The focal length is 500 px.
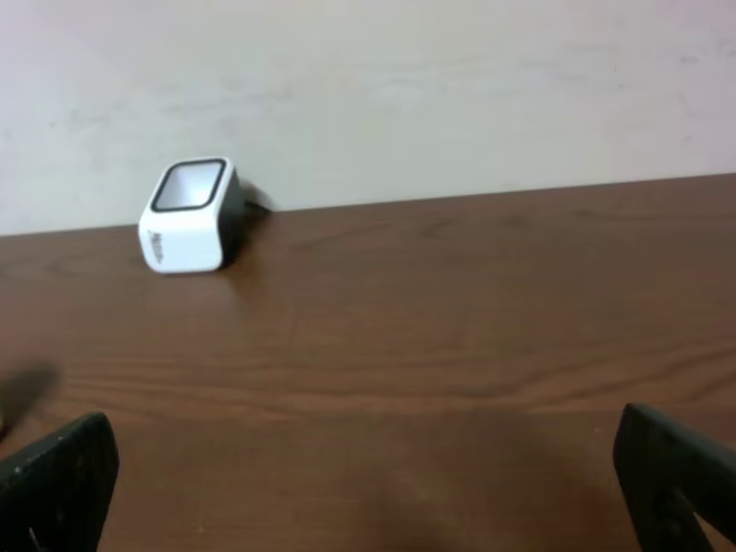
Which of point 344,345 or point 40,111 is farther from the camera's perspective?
point 40,111

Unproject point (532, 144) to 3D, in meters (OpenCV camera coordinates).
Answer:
(0.183, -0.146, 0.556)

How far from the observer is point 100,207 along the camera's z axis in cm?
64.7

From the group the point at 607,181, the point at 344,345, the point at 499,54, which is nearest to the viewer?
the point at 344,345

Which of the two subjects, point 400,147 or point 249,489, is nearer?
point 249,489

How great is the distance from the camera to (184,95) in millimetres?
561

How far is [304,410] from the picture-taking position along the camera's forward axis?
1.085 feet

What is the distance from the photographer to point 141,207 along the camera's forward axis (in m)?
0.641

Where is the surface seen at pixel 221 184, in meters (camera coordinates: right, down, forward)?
(-0.153, -0.095, 0.516)

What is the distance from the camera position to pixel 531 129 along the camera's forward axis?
547 millimetres

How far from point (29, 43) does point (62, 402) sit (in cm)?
42.6

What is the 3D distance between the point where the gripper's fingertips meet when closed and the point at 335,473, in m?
0.207

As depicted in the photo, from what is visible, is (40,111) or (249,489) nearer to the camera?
(249,489)

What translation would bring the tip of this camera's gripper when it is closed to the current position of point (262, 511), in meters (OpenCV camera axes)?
(-0.055, 0.094, 0.175)

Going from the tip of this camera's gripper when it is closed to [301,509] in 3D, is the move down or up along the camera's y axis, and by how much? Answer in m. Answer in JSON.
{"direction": "down", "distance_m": 0.092}

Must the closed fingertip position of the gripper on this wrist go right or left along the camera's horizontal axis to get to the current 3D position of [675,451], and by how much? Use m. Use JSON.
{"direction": "right", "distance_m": 0.051}

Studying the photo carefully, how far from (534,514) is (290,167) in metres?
0.461

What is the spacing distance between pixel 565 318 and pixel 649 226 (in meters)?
0.176

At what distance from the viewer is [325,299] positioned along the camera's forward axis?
17.36 inches

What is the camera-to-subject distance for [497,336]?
369mm

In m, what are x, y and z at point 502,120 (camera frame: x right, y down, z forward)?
(0.146, -0.170, 0.545)

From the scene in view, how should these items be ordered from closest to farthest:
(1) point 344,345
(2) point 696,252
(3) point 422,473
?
(3) point 422,473
(1) point 344,345
(2) point 696,252

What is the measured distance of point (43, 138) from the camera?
23.74 inches

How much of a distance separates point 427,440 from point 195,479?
14.0 cm

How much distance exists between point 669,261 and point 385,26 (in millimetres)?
349

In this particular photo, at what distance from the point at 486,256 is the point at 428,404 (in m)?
0.191

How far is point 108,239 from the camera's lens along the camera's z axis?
0.620 metres
